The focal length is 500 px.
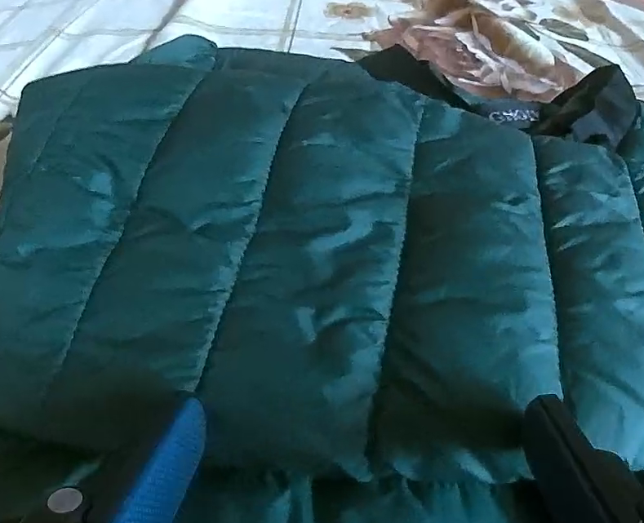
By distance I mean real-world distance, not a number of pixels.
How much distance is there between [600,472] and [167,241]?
135 mm

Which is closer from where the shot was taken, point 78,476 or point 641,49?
point 78,476

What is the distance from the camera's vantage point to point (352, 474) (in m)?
0.12

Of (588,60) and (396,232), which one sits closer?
(396,232)

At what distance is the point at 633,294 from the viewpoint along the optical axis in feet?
0.47

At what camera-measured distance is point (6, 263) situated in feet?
0.49

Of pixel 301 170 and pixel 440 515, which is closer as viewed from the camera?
pixel 440 515

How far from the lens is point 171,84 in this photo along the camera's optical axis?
0.20 metres

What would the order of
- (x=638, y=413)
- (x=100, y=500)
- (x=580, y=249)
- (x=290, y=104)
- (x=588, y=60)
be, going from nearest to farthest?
(x=100, y=500)
(x=638, y=413)
(x=580, y=249)
(x=290, y=104)
(x=588, y=60)

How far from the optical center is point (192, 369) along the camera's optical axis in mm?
132

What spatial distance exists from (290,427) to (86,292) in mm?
76

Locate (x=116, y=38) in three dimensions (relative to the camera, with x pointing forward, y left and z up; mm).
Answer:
(349, 165, 176)

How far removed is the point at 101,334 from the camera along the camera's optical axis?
138 mm

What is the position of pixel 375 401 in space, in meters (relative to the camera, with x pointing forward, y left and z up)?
(0.126, -0.014, -0.036)

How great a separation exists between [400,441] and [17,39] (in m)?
0.46

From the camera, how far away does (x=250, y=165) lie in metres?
0.17

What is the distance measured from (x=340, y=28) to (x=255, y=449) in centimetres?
32.8

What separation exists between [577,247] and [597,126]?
0.391ft

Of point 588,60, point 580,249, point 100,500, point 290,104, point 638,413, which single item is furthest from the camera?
point 588,60

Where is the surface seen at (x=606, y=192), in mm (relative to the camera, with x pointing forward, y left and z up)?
(176, -112, 28)

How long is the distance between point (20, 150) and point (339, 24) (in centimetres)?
26.6

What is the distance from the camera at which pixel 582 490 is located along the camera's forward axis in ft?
0.24

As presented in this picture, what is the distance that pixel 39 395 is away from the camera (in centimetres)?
12.9
